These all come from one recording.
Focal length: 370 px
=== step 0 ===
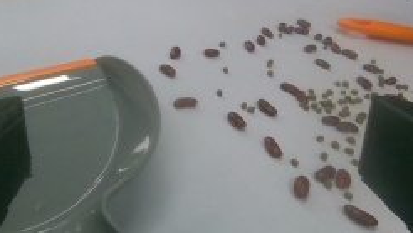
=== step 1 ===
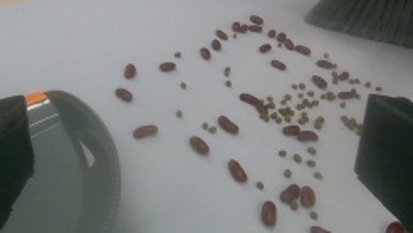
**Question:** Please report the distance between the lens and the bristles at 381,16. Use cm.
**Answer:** 47.3 cm.

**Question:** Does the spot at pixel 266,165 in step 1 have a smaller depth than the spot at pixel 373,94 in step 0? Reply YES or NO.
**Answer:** YES.

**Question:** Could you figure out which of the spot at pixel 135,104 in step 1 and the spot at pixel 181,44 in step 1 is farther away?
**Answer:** The spot at pixel 181,44 in step 1.

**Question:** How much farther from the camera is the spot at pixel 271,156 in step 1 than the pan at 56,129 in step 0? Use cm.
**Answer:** 4.7 cm.

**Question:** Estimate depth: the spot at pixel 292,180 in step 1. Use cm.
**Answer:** 24.9 cm.

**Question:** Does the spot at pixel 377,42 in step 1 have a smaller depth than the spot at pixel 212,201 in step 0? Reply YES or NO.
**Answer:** NO.

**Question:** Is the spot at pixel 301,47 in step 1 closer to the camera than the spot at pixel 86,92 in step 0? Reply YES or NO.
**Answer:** NO.

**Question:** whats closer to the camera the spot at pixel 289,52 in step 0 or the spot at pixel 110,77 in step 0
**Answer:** The spot at pixel 110,77 in step 0.

